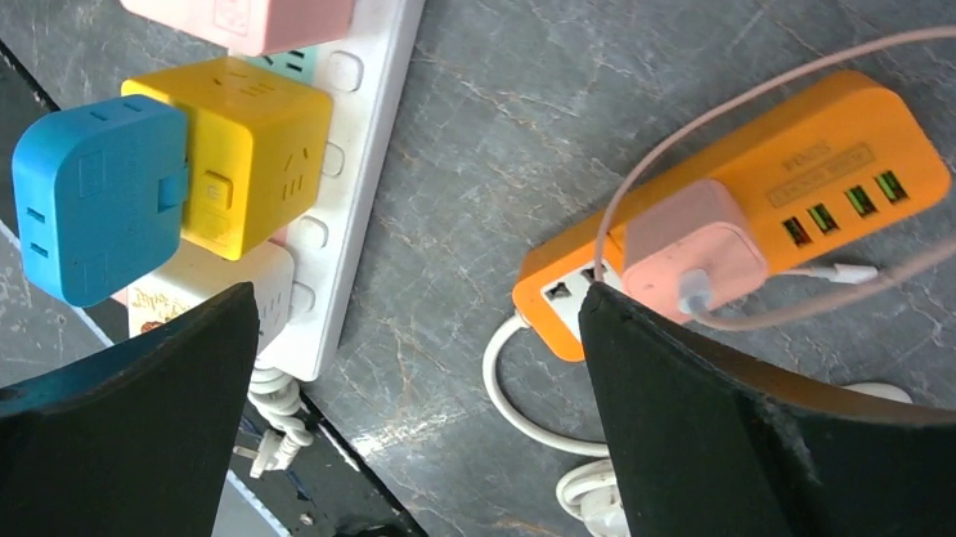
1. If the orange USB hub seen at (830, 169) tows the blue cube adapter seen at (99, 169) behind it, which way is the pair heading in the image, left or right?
Right.
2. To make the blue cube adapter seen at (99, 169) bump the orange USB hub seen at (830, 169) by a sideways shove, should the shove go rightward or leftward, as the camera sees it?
Rightward.
